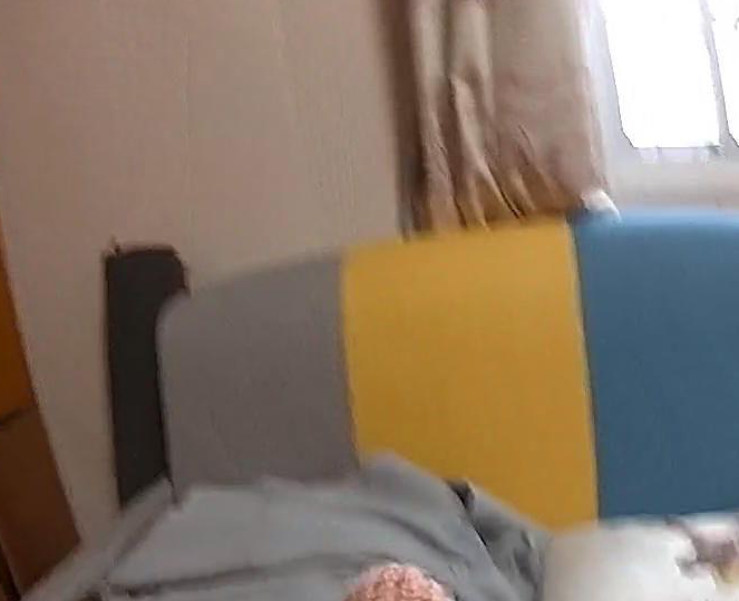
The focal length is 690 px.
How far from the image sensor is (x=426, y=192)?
1.282 m

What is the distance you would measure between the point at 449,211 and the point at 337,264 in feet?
0.762

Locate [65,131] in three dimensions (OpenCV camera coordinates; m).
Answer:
(-0.702, -0.442, 1.499)

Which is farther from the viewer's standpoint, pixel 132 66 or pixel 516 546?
pixel 132 66

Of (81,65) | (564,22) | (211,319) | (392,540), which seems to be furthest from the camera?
(81,65)

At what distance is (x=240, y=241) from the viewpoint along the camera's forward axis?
1454 mm

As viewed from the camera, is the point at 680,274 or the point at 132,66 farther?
the point at 132,66

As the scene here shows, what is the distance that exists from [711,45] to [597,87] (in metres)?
0.278

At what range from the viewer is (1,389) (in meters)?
1.481

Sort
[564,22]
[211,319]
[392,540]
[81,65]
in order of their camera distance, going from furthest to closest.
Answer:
[81,65]
[211,319]
[564,22]
[392,540]

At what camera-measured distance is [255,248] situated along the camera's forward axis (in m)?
1.450

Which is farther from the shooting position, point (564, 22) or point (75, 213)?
point (75, 213)

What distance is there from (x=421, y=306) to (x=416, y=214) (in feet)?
0.907

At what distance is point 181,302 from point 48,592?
60.9 cm

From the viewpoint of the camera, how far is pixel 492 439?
1074 mm

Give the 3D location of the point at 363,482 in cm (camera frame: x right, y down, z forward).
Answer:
(-0.9, 28.4, 105.4)

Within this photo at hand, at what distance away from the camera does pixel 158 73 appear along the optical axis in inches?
56.77

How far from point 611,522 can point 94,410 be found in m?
1.212

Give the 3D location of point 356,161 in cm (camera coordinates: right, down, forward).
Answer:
(-2.8, -28.6, 138.5)

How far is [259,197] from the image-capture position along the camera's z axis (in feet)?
4.706

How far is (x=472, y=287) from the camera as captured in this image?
1.119 metres

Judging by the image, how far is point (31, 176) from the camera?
1.530 meters

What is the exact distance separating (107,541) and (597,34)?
130.8 centimetres
